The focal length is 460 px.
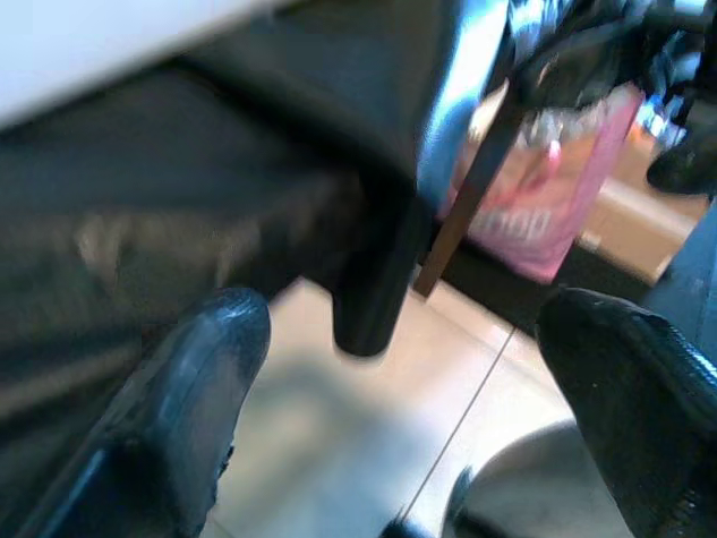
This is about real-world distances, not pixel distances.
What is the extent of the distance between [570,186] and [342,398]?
0.597 metres

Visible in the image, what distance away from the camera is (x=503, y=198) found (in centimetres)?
93.4

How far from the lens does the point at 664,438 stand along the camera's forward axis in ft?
0.211

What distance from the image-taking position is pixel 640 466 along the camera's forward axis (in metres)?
0.070

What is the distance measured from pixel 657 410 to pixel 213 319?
71 millimetres

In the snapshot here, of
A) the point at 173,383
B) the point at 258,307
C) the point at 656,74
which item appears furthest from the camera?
the point at 656,74

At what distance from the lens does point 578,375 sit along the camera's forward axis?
0.288ft

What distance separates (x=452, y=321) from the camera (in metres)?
0.926

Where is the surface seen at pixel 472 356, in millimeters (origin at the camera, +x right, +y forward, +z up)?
(225, 889, -170)

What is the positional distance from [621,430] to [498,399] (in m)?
0.832

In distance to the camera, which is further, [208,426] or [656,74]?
[656,74]

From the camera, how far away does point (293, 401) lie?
2.773 feet

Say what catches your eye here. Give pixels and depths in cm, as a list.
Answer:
- pink shopping bag [557,206]: 91.9 cm

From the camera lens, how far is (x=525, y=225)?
969mm

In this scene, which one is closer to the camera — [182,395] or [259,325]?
[182,395]

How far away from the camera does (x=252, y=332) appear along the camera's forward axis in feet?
0.310

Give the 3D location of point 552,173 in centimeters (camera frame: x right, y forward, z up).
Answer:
(37.7, 87.8, 18.5)
